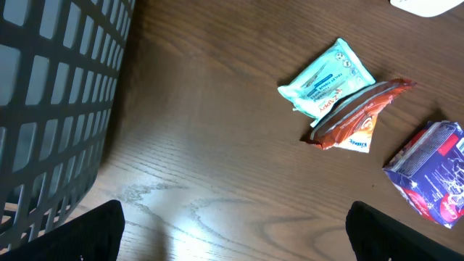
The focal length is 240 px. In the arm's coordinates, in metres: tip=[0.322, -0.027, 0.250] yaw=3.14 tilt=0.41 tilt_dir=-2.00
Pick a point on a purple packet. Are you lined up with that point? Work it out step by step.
Purple packet: pixel (424, 170)
Spot straight below the gripper: (202, 138)
Error right in the image ≈ 0.326 m
Error up in the image ≈ -0.045 m
Image right, in the arm's axes = (cos(yaw), sin(yaw)) = (cos(3.14), sin(3.14)) = (-1.000, 0.002)
Image up, in the arm's axes = (-sin(yaw), cos(yaw)) = (-0.002, -1.000)
Move = error right × image right + error up × image up = 0.326 × (-1.000, 0.002) + (-0.045) × (-0.002, -1.000) = (-0.326, 0.046) m
New position = tip + move = (0.322, -0.027) + (-0.326, 0.046) = (-0.004, 0.019) m
Length of the move = √((-0.326)² + 0.046²) = 0.329 m
Lined up (within 0.02 m)? 0.329 ≥ 0.02, so no
